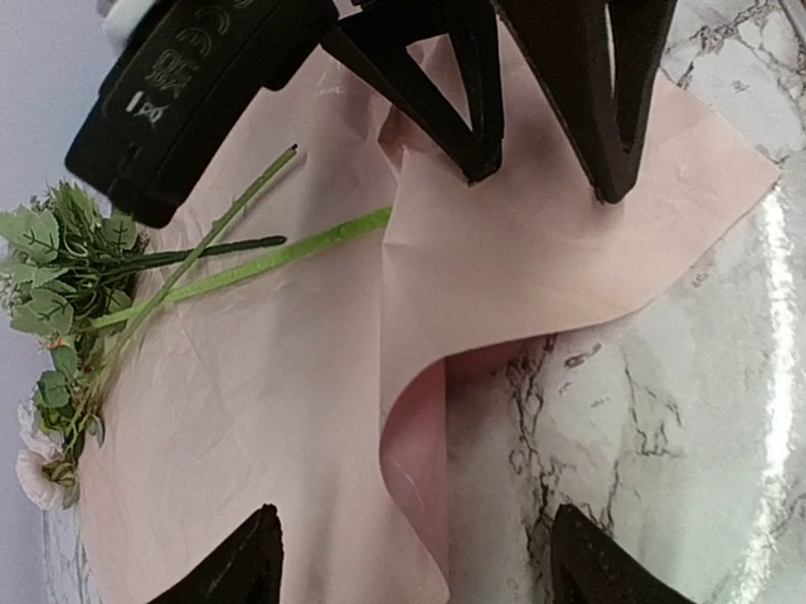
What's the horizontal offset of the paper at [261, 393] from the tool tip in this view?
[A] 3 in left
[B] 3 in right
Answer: A
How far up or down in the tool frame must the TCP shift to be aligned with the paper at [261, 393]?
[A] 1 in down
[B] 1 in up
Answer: A
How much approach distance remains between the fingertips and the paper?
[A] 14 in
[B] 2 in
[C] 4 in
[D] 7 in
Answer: C
